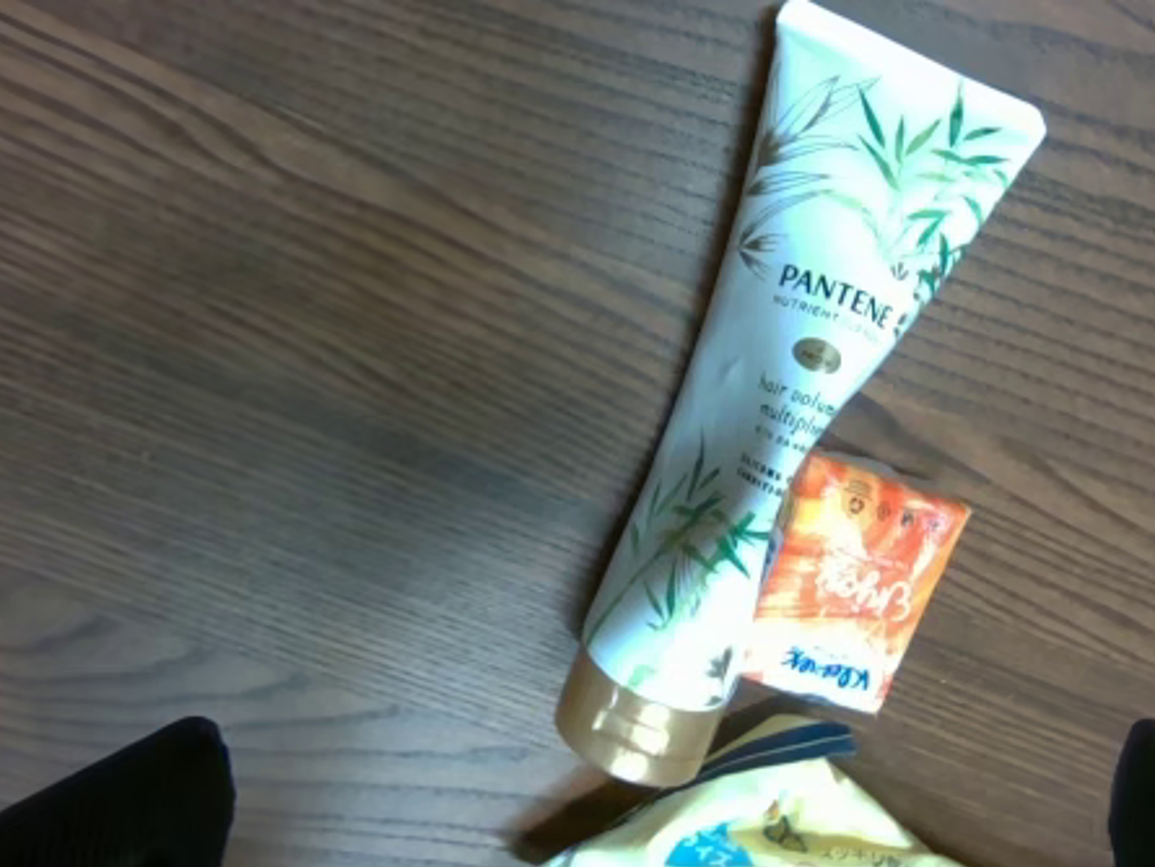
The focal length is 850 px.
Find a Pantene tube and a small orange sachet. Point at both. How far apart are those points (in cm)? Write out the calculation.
Pantene tube: at (894, 146), depth ≈ 21.2 cm
Small orange sachet: at (865, 533), depth ≈ 24.7 cm
Offset across the image ≈ 10.0 cm
Depth offset = 24.7 − 21.2 = 3.5 cm
Total distance = √(offset across the image² + depth offset²) = √(10.0² + 3.5²) = 10.6 cm
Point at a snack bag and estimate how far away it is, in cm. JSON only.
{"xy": [766, 852], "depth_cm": 28.7}
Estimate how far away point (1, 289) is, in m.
0.229
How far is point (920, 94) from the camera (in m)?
0.215
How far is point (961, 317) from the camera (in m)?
0.259
